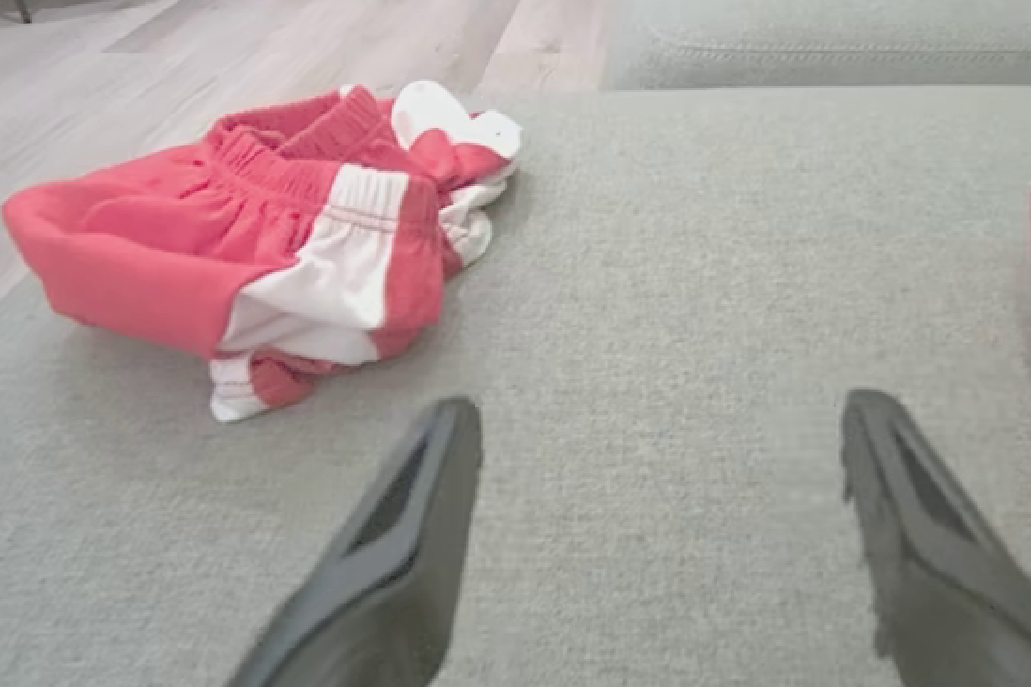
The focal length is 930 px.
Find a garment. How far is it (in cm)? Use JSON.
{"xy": [258, 248], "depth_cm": 27.6}
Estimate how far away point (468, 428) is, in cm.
9.9
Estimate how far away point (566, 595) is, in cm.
23.3
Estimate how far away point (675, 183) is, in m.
0.403
